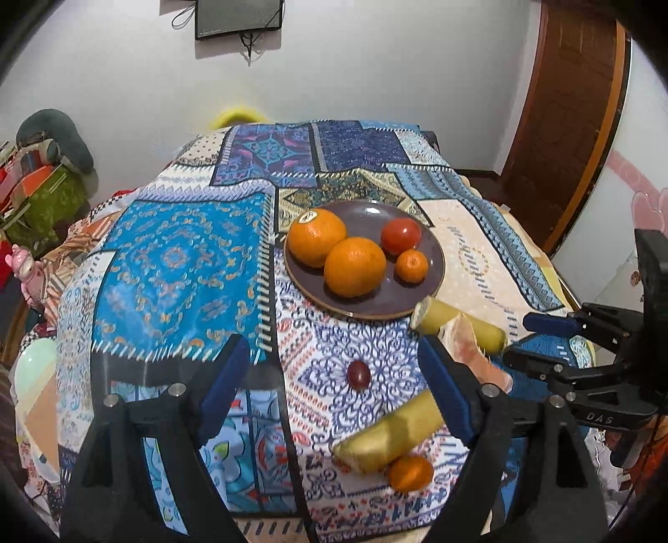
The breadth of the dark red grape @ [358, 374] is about 22 mm.
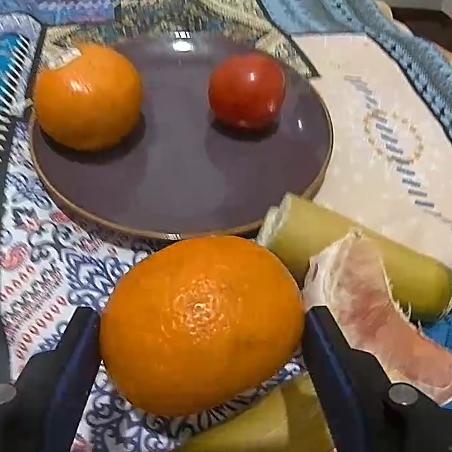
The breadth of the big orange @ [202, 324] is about 58 mm.
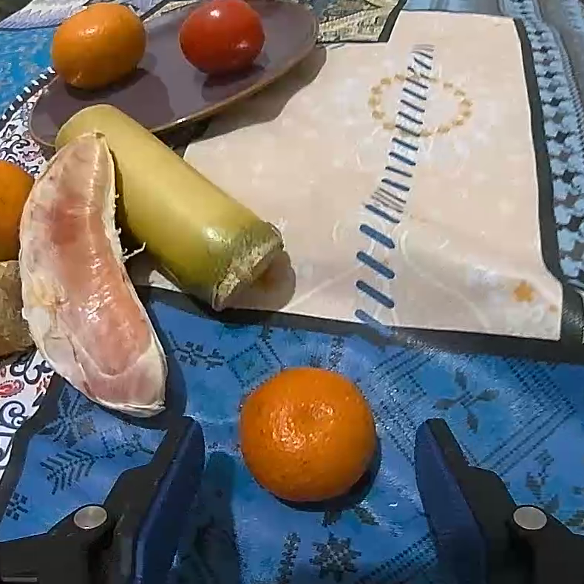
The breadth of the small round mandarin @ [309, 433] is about 36 mm.
